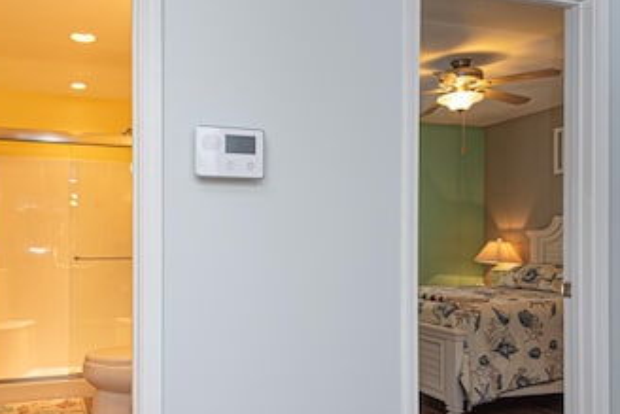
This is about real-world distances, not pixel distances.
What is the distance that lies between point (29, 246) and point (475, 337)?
10.5 feet

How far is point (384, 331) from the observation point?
184 centimetres

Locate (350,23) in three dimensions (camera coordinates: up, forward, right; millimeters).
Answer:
(569, 1845, 112)

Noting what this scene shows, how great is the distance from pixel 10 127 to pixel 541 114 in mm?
5171

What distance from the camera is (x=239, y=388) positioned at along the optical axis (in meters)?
1.61

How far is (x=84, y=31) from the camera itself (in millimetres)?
3074

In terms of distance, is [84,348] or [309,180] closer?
[309,180]

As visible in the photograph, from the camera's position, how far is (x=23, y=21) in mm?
2909

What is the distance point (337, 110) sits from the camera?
5.94ft

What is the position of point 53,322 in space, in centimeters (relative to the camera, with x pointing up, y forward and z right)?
(-89, 399, -197)

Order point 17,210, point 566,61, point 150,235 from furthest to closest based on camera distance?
point 17,210
point 566,61
point 150,235

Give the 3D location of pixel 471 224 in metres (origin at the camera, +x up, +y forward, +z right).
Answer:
(-0.22, 6.94, 1.83)

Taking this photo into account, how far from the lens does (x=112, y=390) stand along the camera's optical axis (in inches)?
119

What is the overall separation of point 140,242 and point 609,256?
70.1 inches

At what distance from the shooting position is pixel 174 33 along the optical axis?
158 cm

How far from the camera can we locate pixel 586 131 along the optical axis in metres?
2.31

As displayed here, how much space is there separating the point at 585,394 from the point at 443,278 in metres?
4.52

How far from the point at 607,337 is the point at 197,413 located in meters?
1.60

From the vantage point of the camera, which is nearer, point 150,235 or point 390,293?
point 150,235

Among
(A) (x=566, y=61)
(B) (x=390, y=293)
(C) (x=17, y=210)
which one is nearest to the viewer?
(B) (x=390, y=293)

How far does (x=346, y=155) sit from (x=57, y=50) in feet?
7.85

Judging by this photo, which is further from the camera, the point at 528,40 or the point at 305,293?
the point at 528,40

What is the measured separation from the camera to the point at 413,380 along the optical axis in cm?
186
